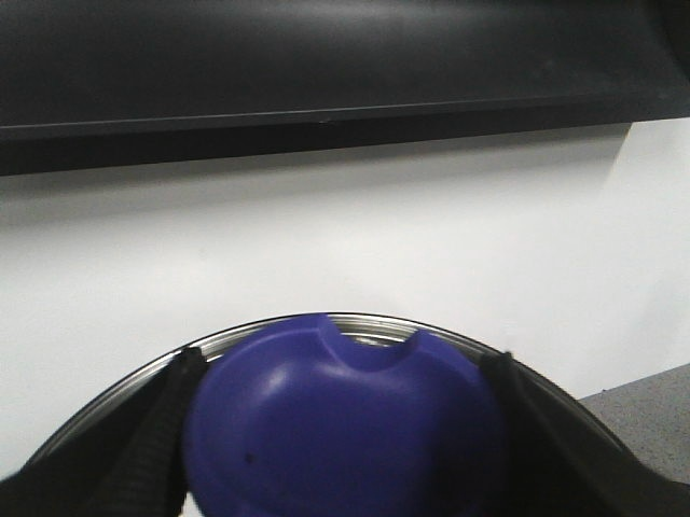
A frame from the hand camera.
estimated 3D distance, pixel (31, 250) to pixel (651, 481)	32.5 centimetres
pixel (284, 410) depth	9.7 centimetres
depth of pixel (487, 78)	32.6 centimetres
